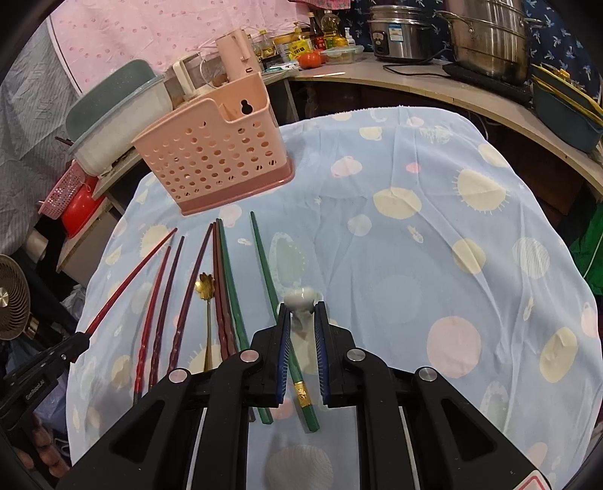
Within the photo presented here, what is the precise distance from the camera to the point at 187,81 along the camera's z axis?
60.9 centimetres

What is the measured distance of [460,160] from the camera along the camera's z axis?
22.9 centimetres

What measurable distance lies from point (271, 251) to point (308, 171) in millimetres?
134

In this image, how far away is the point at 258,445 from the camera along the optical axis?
0.423ft

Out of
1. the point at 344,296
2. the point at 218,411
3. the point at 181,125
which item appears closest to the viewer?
the point at 218,411

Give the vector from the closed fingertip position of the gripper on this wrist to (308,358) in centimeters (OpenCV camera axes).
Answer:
(0.3, 4.3, 3.6)

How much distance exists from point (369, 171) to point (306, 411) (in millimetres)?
263

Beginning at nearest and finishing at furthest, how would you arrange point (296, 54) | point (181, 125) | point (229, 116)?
point (181, 125)
point (229, 116)
point (296, 54)

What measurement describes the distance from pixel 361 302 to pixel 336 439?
108 millimetres

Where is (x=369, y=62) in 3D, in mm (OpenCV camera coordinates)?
(262, -760, 666)

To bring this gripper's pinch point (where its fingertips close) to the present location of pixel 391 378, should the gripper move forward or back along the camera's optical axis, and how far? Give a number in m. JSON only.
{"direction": "back", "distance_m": 0.067}

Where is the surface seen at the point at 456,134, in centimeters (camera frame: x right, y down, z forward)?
(22.3, -17.4, 25.4)

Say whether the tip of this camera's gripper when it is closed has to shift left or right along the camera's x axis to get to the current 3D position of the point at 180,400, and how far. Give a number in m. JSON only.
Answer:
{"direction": "left", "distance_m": 0.036}

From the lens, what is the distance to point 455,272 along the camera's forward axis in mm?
166

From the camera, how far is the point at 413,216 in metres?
0.208

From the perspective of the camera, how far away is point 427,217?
20.2 cm

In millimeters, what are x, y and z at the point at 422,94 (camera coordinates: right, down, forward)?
(276, -370, 396)

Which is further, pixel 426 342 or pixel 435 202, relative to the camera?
pixel 435 202

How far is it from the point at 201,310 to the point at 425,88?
61.5 cm

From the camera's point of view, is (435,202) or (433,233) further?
(435,202)

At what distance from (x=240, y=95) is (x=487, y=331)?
1.195ft

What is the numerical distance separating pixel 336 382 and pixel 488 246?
0.194 meters

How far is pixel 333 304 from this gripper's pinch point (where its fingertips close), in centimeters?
6.1

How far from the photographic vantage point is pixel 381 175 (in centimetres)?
26.0

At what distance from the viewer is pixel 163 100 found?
54.0cm

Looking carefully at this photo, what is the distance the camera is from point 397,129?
29.0cm

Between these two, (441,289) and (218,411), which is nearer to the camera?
(218,411)
